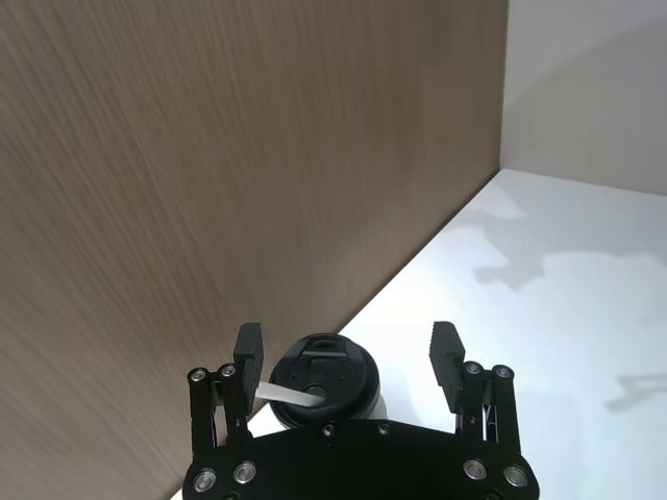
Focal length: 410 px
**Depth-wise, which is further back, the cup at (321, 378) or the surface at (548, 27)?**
the surface at (548, 27)

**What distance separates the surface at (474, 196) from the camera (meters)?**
0.697 m

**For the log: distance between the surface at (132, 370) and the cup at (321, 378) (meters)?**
0.143 m

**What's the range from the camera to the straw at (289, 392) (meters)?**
0.276 m

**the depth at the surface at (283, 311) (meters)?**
0.419 m

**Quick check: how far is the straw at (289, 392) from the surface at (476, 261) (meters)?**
0.367 m

